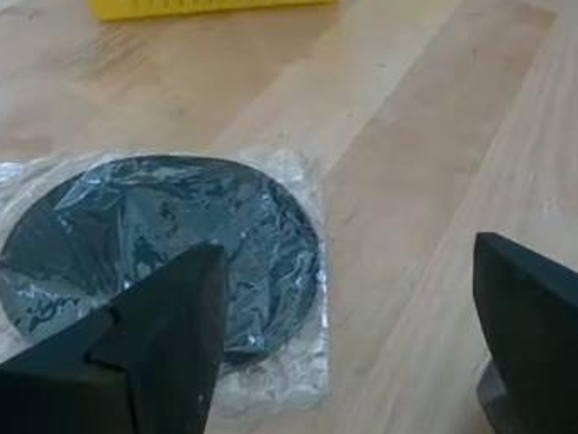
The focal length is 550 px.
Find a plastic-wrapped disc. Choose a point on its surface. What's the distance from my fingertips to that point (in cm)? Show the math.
Where the fingertips would meet: at (346, 254), depth ≈ 11.0 cm
Plastic-wrapped disc: at (150, 204), depth ≈ 18.7 cm
Ahead = object depth - fingertip depth = 18.7 - 11.0 = 7.7 cm
Right of the fingertips ≈ -6.0 cm
Down from the fingertips ≈ -0.3 cm
Total distance = √(ahead² + right² + down²) = √(7.7² + (-6.0)² + (-0.3)²) = 9.8 cm
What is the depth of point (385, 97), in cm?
24.4
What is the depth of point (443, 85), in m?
0.252
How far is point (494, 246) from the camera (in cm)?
9.8
